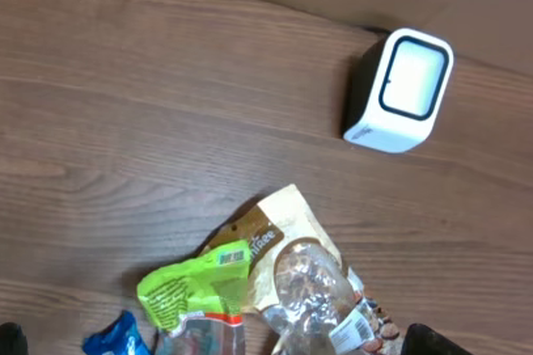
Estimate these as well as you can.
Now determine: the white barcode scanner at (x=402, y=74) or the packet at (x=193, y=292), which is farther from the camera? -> the white barcode scanner
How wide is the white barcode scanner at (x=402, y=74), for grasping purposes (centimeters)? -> approx. 11 cm
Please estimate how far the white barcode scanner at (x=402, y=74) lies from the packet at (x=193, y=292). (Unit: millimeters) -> approx. 331 mm
